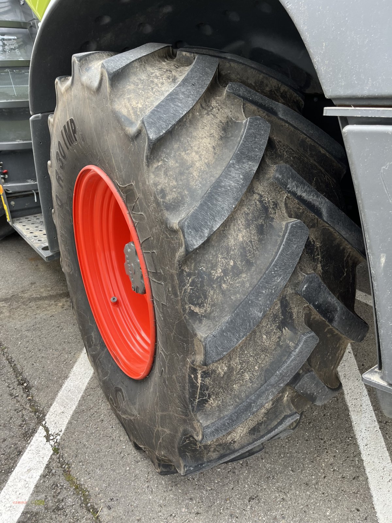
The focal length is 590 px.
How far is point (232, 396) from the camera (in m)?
1.594
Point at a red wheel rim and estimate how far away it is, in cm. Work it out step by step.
Pixel: (111, 273)
Opposite edges: (87, 165), (139, 379)
Span in pixels = sqrt((139 - 87)**2 + (379 - 165)**2) = 220 px
Actual span ~ 85.3 cm
Depth = focal length * actual span / span in pixels = 590 * 85.3 / 220 = 228.8 cm
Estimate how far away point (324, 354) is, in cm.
166.5
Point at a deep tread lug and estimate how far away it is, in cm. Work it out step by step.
Pixel: (259, 295)
Opposite edges: (208, 364), (306, 227)
Span in pixels = sqrt((306 - 208)**2 + (364 - 227)**2) = 168 px
Actual span ~ 42.4 cm
Depth = focal length * actual span / span in pixels = 590 * 42.4 / 168 = 148.9 cm
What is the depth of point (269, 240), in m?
1.508
